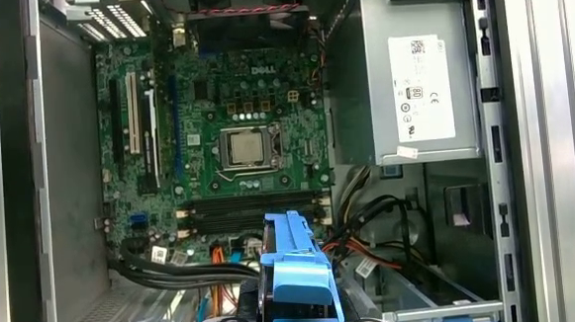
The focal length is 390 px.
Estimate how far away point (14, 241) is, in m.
0.258
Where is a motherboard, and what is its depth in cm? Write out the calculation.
Position in the image: (214, 136)
Opposite edges: (101, 149), (327, 137)
Apparent size = sqrt((327 - 101)^2 + (149 - 137)^2) = 226 px
Actual size ≈ 24.3 cm
Distance = focal length * actual size / apparent size = 390 * 24.3 / 226 = 41.9 cm
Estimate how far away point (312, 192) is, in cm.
41.7
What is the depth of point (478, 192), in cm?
28.5
